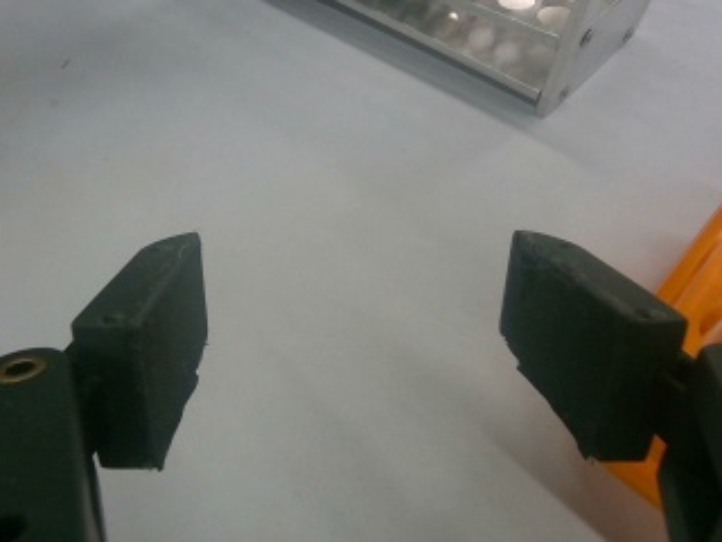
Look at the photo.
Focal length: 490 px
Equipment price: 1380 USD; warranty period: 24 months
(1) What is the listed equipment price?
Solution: The listed equipment price is 1380 USD.
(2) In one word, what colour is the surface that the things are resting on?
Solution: White
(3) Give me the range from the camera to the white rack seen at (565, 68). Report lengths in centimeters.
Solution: 25 centimetres
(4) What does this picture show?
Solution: Two dark gripper fingers are open above a pale surface, with a silvery metal rack with round holes at the top and an orange object at the right edge.
